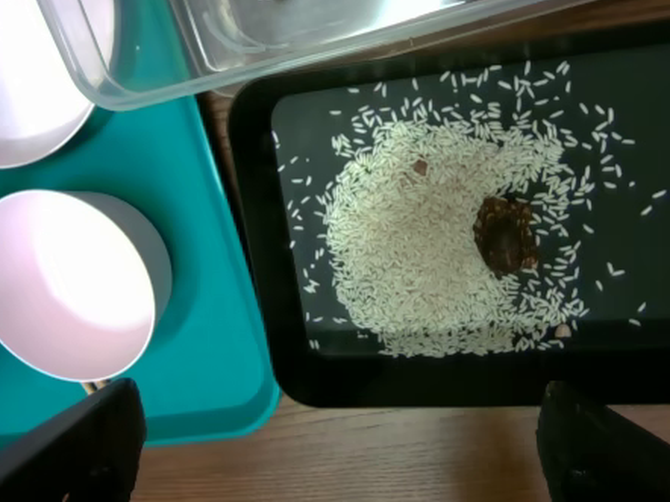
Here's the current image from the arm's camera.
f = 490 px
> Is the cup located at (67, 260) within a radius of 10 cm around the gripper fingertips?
no
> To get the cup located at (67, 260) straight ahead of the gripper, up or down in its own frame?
down
